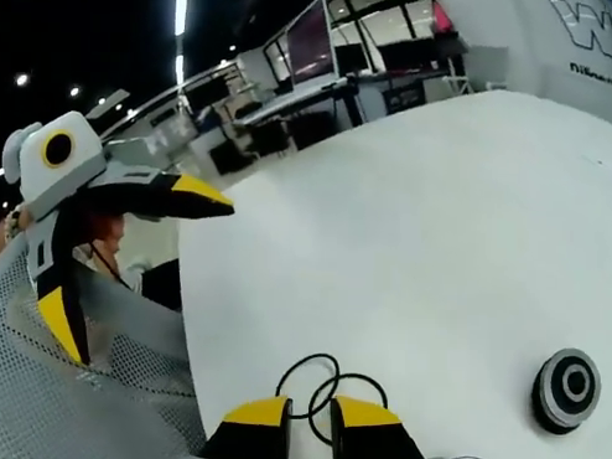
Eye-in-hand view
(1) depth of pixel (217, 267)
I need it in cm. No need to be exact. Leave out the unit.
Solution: 27
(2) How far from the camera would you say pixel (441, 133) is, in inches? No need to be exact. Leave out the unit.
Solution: 16
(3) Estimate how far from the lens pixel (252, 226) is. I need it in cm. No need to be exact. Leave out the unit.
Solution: 32
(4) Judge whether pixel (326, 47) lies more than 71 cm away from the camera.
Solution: No.
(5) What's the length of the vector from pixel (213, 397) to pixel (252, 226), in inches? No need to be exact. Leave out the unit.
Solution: 8
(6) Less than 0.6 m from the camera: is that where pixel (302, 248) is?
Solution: Yes.
